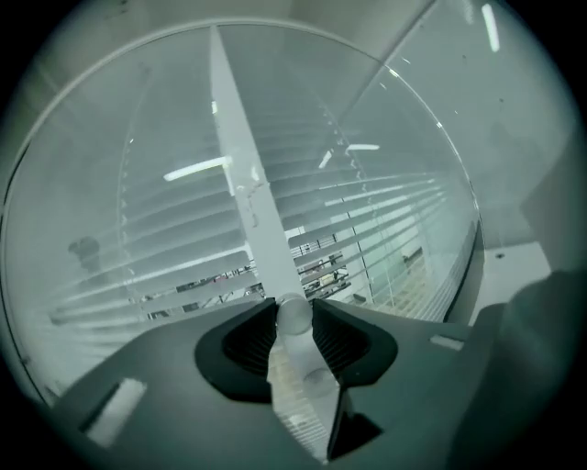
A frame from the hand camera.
Prompt: So is the point at (315, 126) further from the camera than 400 mm, would you say? Return a boolean.
Response: false

Prompt: need distance the point at (368, 235) to the point at (315, 126)
Tell me briefly.
Response: The point at (368, 235) and the point at (315, 126) sit about 190 mm from each other.

Prompt: Range to the point at (385, 300)? Tell me briefly.
Response: In camera coordinates, the point at (385, 300) has a depth of 166 mm.

